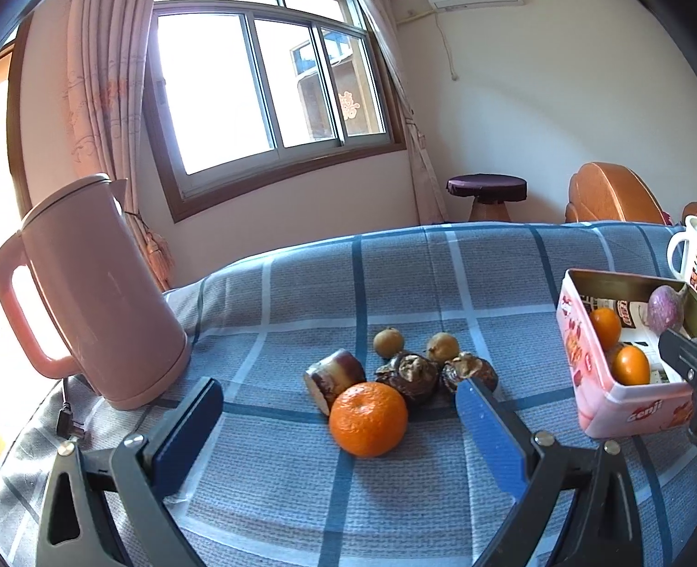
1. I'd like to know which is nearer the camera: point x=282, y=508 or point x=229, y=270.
Point x=282, y=508.
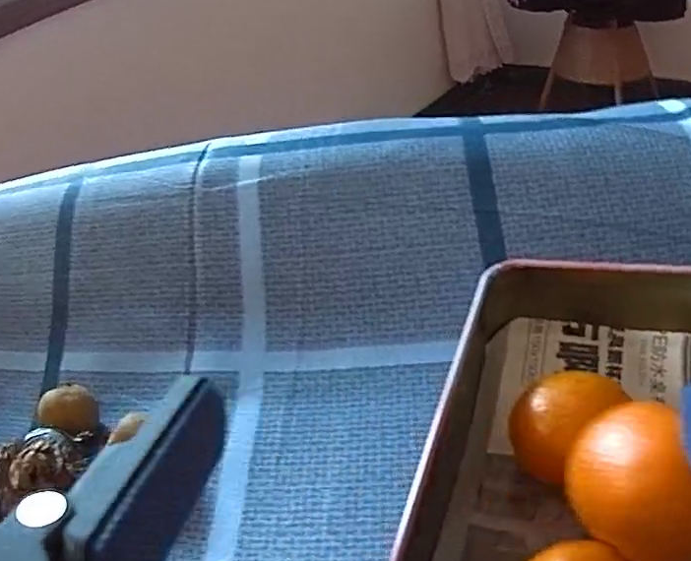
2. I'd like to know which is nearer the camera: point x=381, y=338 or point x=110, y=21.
Point x=381, y=338.
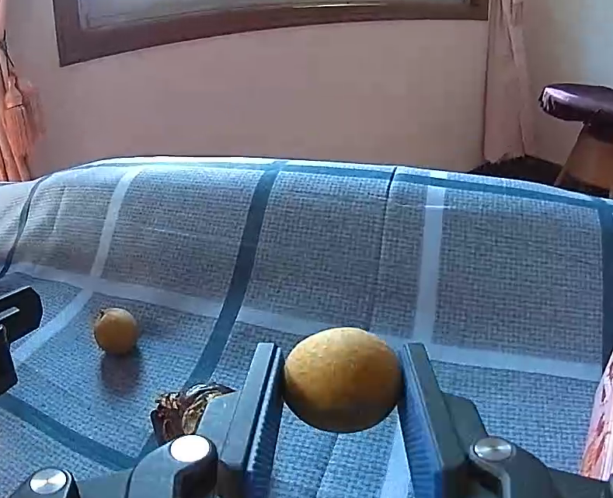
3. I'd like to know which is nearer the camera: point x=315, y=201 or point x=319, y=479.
Point x=319, y=479.
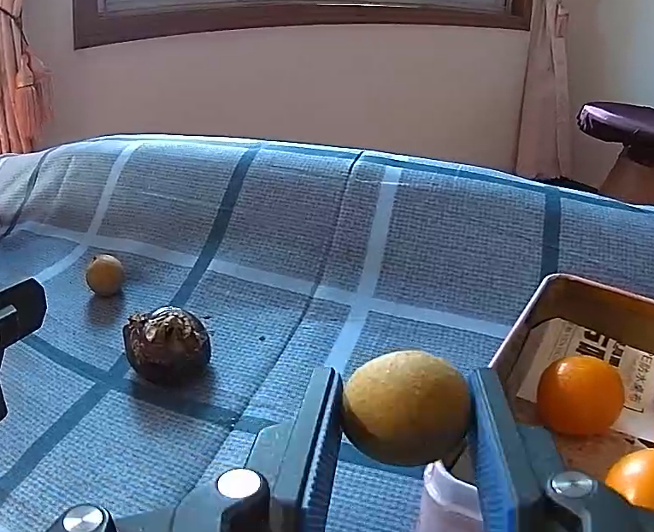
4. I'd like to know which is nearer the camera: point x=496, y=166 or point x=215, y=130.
Point x=215, y=130.
